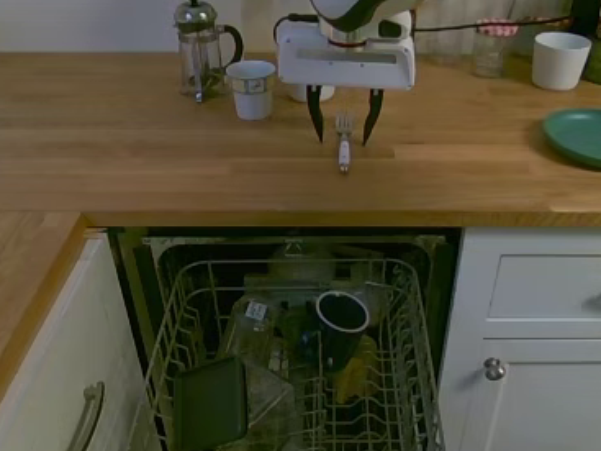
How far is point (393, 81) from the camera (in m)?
0.93
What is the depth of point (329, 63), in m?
0.93
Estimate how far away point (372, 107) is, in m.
0.97
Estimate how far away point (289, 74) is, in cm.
94.5
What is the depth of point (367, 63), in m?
0.92
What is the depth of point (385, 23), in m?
0.86
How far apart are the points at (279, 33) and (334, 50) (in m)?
0.08
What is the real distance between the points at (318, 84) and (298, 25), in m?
0.09
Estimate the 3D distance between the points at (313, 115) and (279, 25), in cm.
14.1
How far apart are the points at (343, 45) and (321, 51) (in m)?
0.04
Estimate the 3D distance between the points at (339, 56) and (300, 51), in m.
0.06
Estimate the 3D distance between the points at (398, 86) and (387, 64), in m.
0.04
